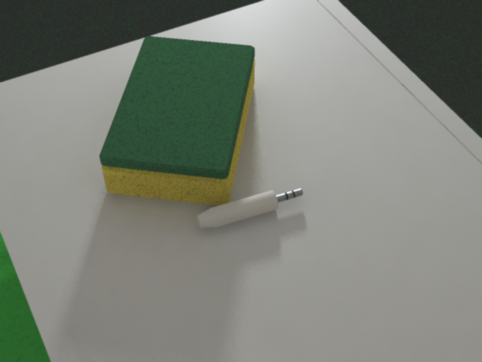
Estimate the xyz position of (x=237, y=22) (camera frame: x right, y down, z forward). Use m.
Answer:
(-0.002, -0.095, 0.449)

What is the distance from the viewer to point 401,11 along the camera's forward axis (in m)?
2.658

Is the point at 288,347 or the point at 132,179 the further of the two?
the point at 132,179

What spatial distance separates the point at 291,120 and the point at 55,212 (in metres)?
0.129

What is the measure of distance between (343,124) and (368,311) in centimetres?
11.2

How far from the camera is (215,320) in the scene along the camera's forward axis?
0.312 m

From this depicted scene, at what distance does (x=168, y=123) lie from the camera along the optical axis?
35.4 cm

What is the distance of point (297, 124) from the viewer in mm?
390

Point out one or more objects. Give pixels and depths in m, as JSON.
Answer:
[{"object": "sponge", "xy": [181, 121], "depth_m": 0.354}]

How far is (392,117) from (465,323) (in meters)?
0.125

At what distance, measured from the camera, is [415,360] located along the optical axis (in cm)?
30.0

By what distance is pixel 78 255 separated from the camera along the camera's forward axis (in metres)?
0.335

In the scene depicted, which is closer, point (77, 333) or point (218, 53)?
point (77, 333)

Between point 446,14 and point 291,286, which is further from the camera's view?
point 446,14

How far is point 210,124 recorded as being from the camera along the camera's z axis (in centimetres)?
35.3

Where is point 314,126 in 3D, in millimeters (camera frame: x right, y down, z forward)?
(38, -28, 389)

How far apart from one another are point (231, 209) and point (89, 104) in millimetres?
112

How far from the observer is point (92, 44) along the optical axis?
253.8cm
